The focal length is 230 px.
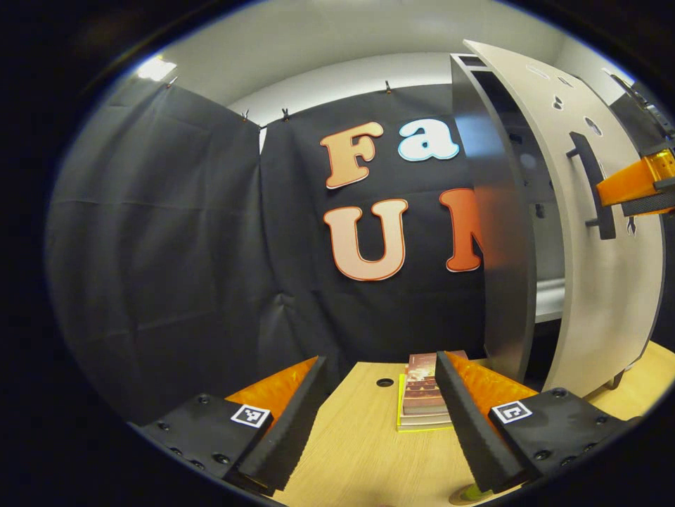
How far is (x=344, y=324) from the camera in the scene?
864 mm

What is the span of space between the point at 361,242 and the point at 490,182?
50.2cm

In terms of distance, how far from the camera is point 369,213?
2.546ft

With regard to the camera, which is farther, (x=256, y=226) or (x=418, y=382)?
(x=256, y=226)

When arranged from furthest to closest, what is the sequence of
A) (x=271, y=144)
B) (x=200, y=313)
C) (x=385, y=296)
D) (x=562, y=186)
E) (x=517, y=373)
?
(x=271, y=144), (x=385, y=296), (x=200, y=313), (x=517, y=373), (x=562, y=186)

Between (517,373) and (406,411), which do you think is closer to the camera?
(517,373)

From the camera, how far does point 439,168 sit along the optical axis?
2.123 ft

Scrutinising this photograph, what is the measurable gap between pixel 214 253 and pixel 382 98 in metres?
0.981

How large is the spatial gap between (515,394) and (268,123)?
1.344 metres

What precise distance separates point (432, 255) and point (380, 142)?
0.514m

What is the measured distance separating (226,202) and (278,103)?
2.816ft

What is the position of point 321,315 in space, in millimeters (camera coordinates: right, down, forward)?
(-72, 287, 900)

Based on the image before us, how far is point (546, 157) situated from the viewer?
0.199 meters

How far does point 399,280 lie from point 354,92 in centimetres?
102.7

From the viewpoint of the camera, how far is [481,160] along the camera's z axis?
38.7 centimetres

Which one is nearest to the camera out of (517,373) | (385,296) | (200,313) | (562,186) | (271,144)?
(562,186)

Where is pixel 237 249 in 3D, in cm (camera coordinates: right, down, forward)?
(-37.8, -1.7, 78.5)

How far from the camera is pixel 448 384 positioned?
0.097m

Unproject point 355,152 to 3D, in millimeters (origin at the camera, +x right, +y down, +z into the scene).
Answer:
(55, -444, 791)

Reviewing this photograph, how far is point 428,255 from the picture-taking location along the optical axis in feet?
2.237

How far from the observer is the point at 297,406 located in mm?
82

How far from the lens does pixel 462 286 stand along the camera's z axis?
634 millimetres
